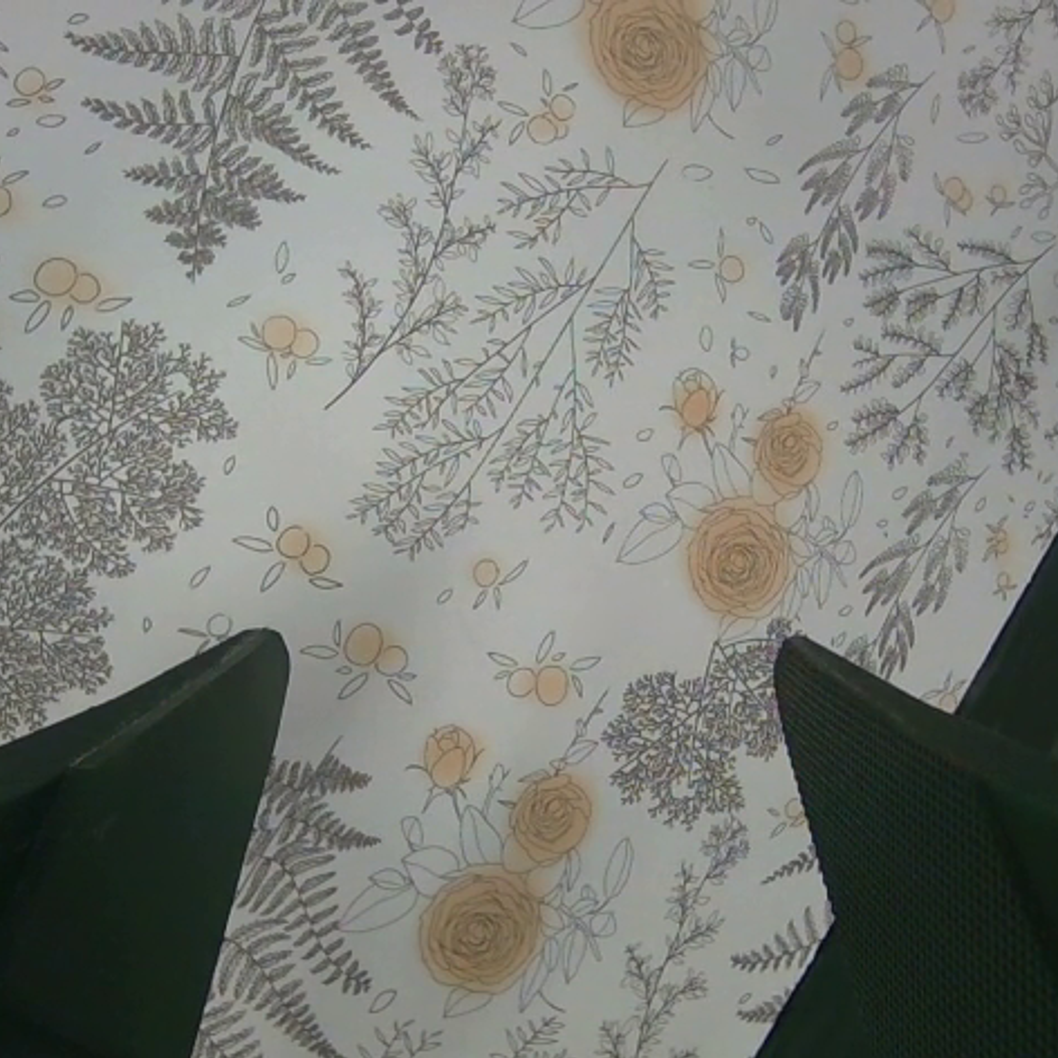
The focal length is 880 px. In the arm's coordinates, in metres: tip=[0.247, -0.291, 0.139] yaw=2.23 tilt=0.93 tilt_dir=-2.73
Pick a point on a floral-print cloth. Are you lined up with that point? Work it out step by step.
Floral-print cloth: pixel (541, 357)
Where the gripper would land if lowered straight down: (402, 609)
Gap right in the picture ≈ 0.043 m
Gap up in the picture ≈ 0.079 m
Picture right, in the arm's axes = (cos(yaw), sin(yaw)) = (cos(2.23), sin(2.23)) = (-0.612, 0.790)
Picture up, in the arm's axes = (-sin(yaw), cos(yaw)) = (-0.790, -0.612)
Move = gap right × picture right + gap up × picture up = 0.043 × (-0.612, 0.790) + 0.079 × (-0.790, -0.612) = (-0.089, -0.014) m
New position = tip + move = (0.247, -0.291) + (-0.089, -0.014) = (0.158, -0.305) m
Length of the move = √((-0.089)² + (-0.014)²) = 0.090 m
Lined up (within 0.02 m)? 0.090 ≥ 0.02, so no
